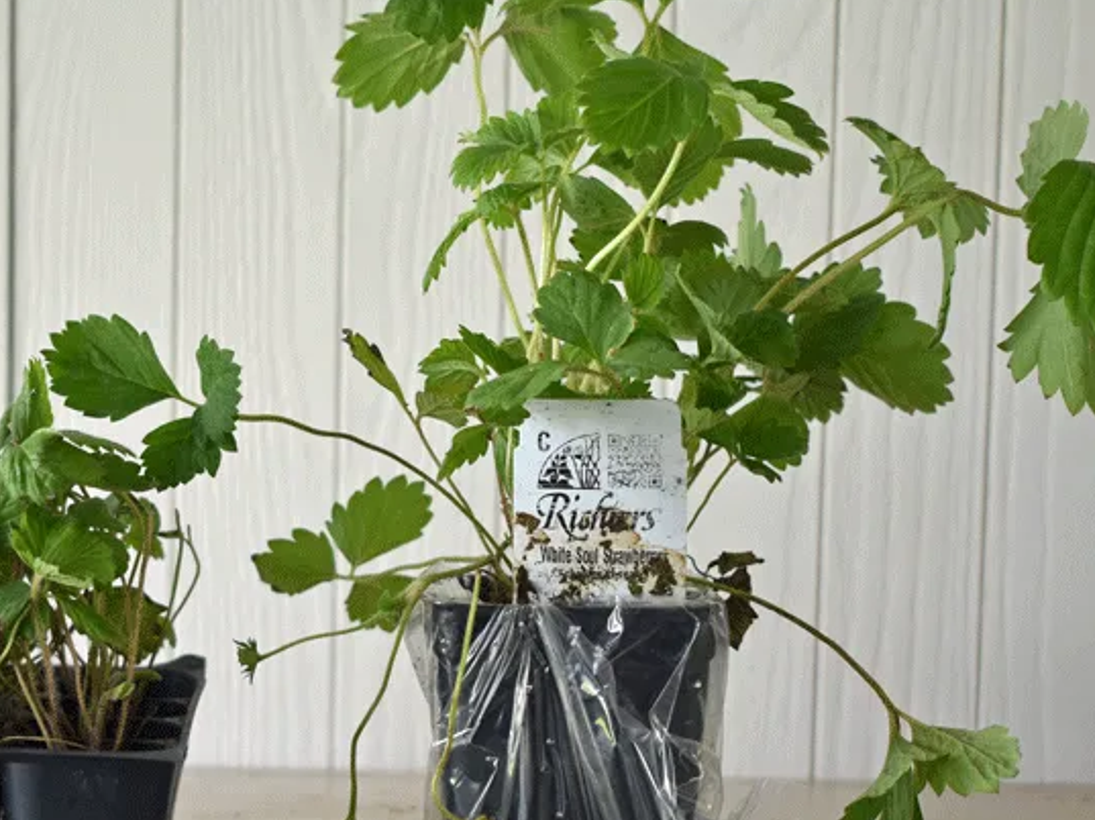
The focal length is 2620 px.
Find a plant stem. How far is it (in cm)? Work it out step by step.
Location: (392, 457)
Edge pixels: (241, 415), (498, 543)
Size in pixels = sqrt((498 - 241)^2 + (543 - 415)^2) = 287 px
Actual size: about 6.8 cm
Distance = focal length * actual size / size in pixels = 2620 * 6.8 / 287 = 62.1 cm
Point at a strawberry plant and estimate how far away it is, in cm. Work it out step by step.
Location: (696, 321)
Edge pixels: (239, 647), (1079, 109)
Size in pixels = sqrt((1079 - 239)^2 + (647 - 109)^2) = 998 px
Actual size: about 23.3 cm
Distance = focal length * actual size / size in pixels = 2620 * 23.3 / 998 = 61.2 cm
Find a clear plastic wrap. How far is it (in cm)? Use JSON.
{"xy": [586, 778], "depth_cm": 60.9}
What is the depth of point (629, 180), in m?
0.64
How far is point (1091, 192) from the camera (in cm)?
54.5
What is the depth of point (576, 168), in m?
0.63
